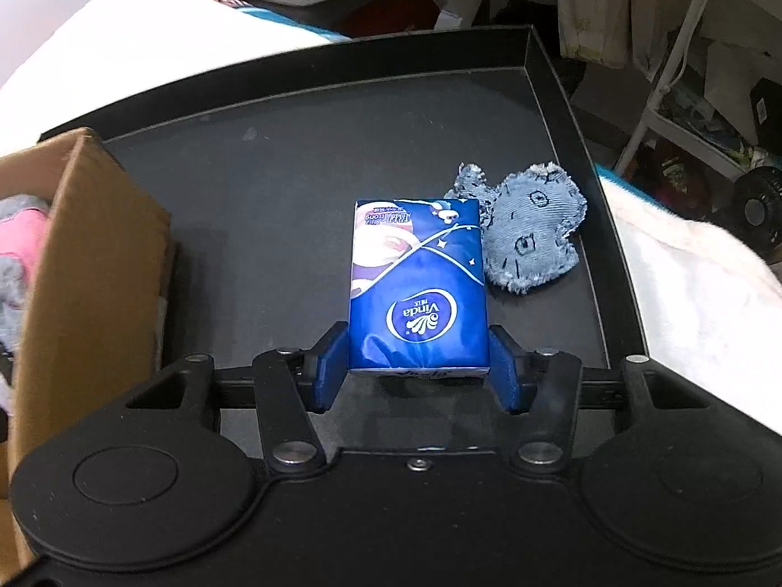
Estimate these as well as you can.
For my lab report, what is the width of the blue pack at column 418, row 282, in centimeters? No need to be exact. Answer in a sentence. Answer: Side to side, the width of the blue pack at column 418, row 282 is about 4 centimeters.
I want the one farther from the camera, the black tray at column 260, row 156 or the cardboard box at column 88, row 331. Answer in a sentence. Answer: From the camera's viewpoint, the farther of the black tray at column 260, row 156 and the cardboard box at column 88, row 331 is the black tray.
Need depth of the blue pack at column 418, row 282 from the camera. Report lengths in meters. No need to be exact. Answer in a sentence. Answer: The blue pack at column 418, row 282 sits 0.13 meters from the camera.
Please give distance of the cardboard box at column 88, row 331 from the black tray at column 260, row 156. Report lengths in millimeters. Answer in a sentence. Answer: The actual distance between the cardboard box at column 88, row 331 and the black tray at column 260, row 156 is close to 149 millimeters.
